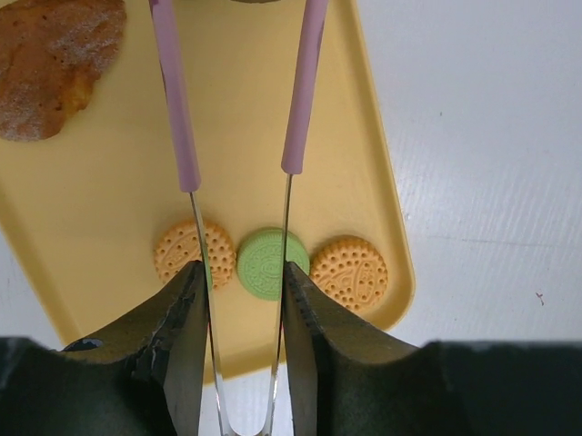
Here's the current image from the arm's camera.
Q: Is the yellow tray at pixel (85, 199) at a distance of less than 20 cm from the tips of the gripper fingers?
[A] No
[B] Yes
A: [B]
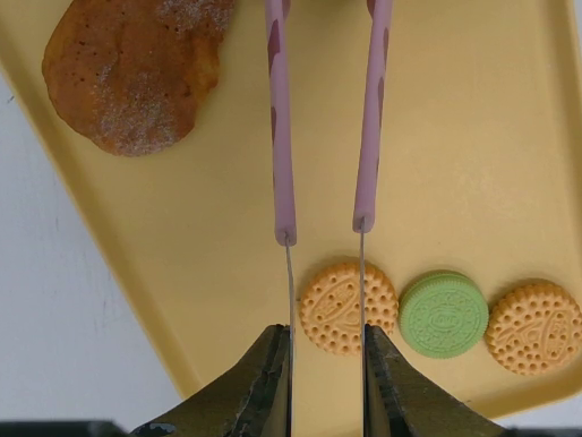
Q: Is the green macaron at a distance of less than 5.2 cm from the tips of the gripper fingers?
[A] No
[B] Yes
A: [A]
